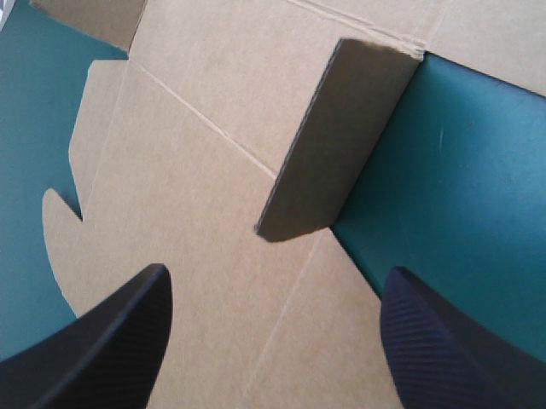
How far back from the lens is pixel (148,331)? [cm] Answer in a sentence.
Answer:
The distance between the lens and pixel (148,331) is 10.2 centimetres.
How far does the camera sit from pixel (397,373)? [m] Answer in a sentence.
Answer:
Relative to the camera, pixel (397,373) sits at a depth of 0.108 metres.
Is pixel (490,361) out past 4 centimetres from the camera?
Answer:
yep
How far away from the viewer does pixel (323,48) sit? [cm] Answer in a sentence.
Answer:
The camera is separated from pixel (323,48) by 24.4 centimetres.
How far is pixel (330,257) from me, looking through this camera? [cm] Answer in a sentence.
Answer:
The depth of pixel (330,257) is 23.2 centimetres.
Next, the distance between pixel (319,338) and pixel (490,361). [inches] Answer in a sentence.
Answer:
Between pixel (319,338) and pixel (490,361), the distance is 6.6 inches.
